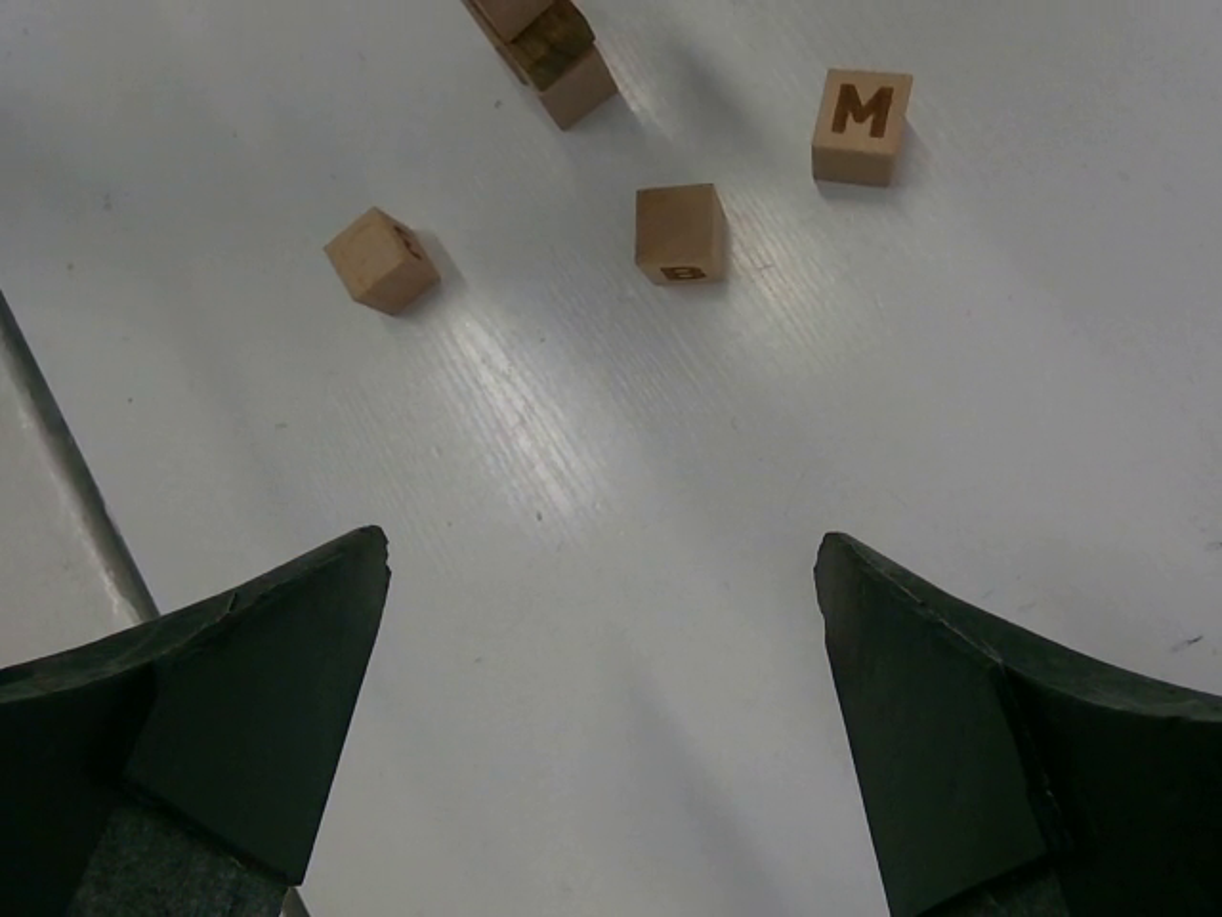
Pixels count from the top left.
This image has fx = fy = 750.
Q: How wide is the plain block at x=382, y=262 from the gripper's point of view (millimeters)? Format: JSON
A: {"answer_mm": 38}
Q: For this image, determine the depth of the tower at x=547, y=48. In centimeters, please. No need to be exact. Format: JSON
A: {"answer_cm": 28}
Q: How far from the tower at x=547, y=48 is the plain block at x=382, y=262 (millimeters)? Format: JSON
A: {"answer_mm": 106}
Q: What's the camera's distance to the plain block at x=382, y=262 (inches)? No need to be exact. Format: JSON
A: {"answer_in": 12}
